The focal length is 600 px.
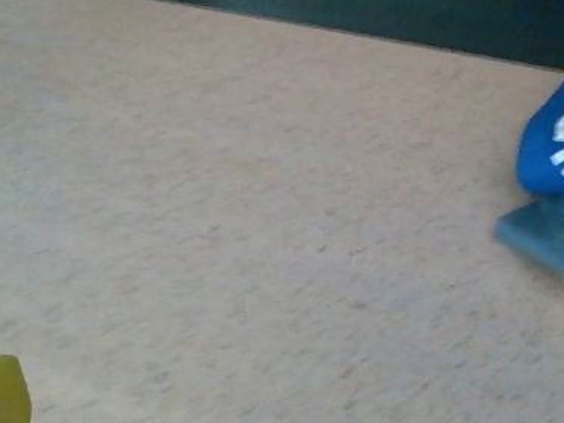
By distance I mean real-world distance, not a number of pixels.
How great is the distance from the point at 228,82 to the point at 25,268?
21.9 centimetres

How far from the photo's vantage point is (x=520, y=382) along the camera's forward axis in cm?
32.6

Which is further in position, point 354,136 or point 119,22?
point 119,22

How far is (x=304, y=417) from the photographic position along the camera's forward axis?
0.317m

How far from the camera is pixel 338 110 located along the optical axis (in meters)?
0.475

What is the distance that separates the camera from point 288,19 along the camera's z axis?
1.824ft

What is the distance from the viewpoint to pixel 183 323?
35.3 cm

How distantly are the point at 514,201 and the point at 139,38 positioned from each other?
1.171 feet

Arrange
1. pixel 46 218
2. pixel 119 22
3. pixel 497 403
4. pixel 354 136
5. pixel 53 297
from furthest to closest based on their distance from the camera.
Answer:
pixel 119 22 > pixel 354 136 > pixel 46 218 > pixel 53 297 > pixel 497 403

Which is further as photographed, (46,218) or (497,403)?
(46,218)

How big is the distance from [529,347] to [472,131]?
7.21 inches

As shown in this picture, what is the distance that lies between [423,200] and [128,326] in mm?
209

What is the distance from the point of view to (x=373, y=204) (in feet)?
1.346

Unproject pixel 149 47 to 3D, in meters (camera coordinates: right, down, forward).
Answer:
(-0.119, -0.148, 0.533)

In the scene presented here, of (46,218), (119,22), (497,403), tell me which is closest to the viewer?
(497,403)

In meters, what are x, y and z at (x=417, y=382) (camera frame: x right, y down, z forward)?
(0.074, 0.092, 0.327)

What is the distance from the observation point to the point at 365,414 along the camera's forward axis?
1.040 feet

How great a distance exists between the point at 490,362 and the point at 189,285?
0.181 metres

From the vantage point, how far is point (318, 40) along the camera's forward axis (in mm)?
539

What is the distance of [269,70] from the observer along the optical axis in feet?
1.674

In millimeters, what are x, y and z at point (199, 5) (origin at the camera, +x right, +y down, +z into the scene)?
(-81, -203, 576)

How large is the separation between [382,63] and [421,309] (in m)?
0.248

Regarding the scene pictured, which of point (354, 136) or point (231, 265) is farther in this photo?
point (354, 136)
